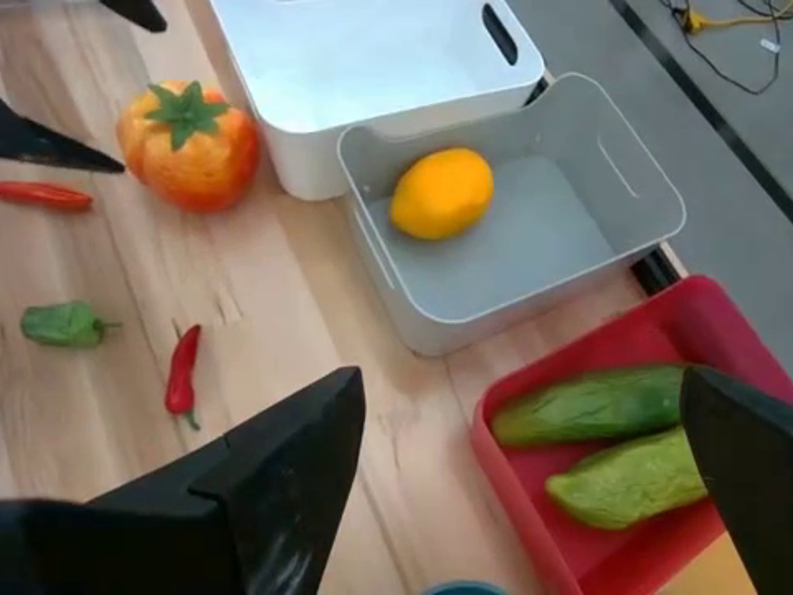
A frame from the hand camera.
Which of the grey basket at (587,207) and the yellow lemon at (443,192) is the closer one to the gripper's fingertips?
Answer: yellow lemon
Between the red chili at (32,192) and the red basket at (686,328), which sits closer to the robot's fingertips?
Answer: red basket
